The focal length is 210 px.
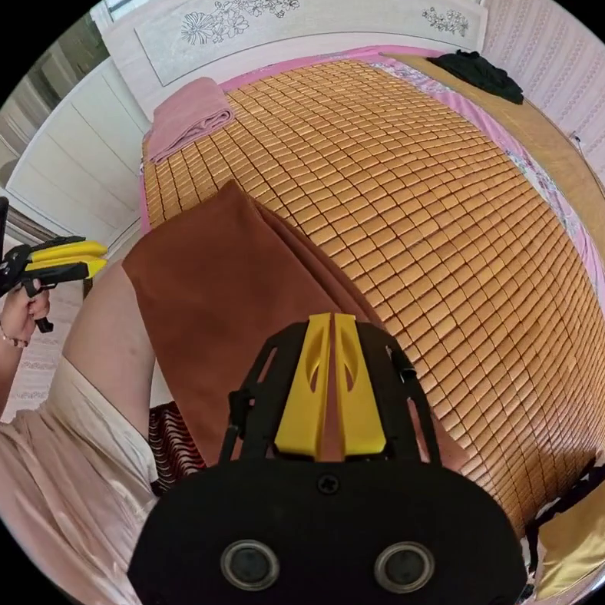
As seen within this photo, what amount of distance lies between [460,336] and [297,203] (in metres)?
0.351

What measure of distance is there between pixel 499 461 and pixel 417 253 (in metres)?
0.409

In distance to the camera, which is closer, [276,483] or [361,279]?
[276,483]

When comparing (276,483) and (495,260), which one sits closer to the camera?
(276,483)

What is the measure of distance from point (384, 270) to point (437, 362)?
0.162 m

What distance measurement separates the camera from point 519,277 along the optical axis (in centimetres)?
28.5

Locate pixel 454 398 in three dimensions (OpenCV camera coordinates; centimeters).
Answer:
(22.9, 14.4, 25.3)

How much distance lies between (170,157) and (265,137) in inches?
11.21

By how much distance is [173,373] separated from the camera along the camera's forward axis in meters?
0.279

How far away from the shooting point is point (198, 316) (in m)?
0.296

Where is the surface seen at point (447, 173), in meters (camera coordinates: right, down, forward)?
(0.302, -0.290, 0.353)

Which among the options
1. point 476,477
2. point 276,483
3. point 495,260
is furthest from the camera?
point 495,260

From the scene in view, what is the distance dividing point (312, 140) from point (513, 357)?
0.594 meters

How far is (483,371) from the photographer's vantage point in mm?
257

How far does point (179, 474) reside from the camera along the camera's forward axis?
315mm

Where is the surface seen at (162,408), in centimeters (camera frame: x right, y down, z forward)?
(-32.3, 22.8, 39.5)

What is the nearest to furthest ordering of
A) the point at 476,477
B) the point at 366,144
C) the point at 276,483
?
the point at 276,483 < the point at 476,477 < the point at 366,144

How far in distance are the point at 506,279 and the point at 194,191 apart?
658 mm

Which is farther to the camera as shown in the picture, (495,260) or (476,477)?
(495,260)

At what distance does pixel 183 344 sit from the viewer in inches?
11.39

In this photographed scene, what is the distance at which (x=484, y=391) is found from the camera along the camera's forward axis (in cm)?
24.8

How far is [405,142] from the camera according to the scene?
38.5cm

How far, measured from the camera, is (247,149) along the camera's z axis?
42.2cm
